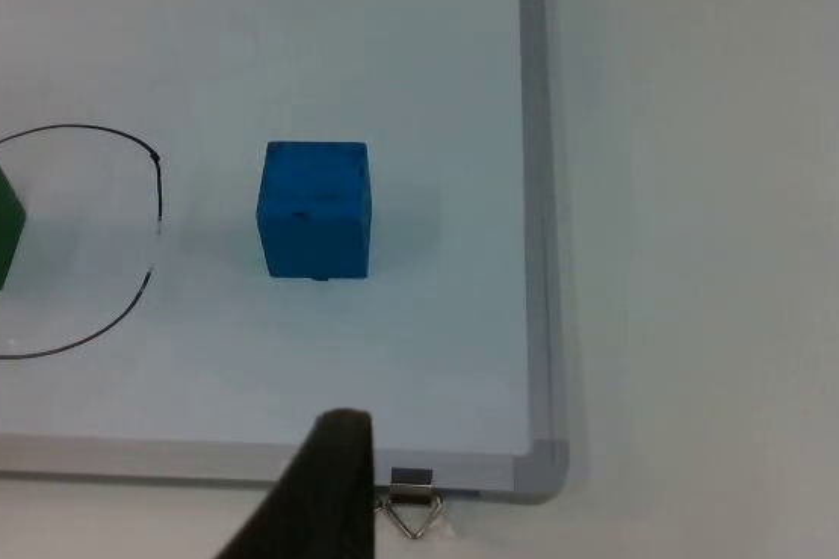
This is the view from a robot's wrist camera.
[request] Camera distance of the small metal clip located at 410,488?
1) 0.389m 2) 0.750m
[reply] 1
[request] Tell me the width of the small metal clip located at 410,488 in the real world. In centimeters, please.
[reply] 2.4cm
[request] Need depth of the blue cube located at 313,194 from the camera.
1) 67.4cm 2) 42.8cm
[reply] 2
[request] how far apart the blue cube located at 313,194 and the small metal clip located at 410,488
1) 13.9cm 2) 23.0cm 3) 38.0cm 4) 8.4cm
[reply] 1
